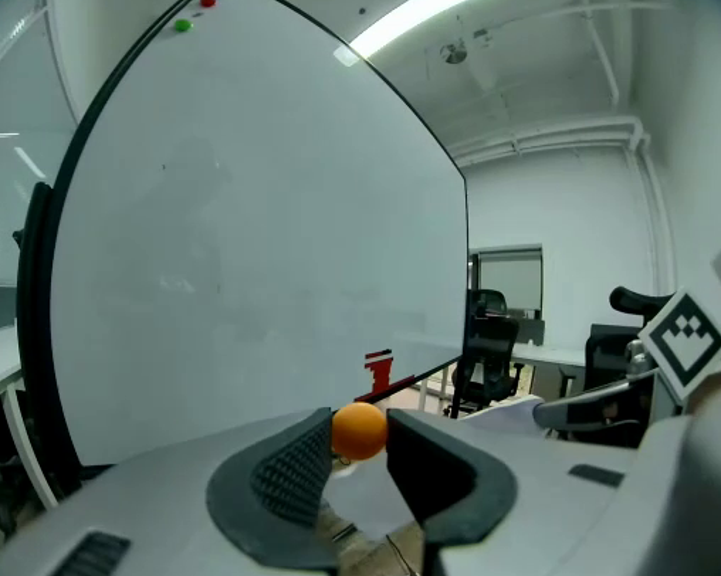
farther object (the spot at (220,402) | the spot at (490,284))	spot at (490,284)
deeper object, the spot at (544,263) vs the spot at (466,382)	spot at (544,263)
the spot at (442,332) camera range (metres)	0.72
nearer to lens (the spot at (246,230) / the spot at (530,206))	spot at (246,230)
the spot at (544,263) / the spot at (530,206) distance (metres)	0.66
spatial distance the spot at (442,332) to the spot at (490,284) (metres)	2.03
